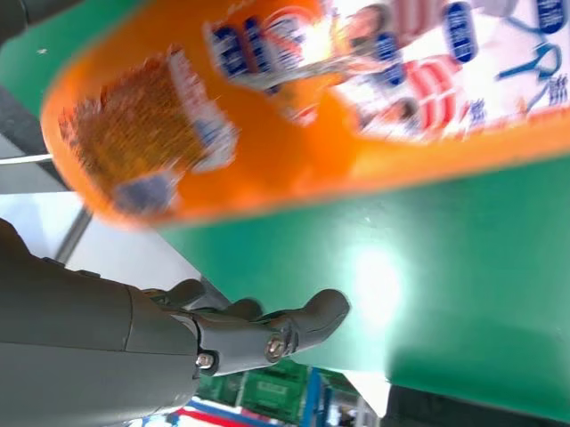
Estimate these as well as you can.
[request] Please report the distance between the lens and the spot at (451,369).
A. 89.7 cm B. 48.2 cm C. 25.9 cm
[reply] B
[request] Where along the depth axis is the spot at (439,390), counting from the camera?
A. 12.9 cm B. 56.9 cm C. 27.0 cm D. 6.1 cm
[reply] B
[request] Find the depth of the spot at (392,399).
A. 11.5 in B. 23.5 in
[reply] B
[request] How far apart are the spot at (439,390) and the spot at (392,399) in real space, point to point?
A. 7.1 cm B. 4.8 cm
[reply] A
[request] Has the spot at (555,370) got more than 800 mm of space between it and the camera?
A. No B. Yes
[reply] A
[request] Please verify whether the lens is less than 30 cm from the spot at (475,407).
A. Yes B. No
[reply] B
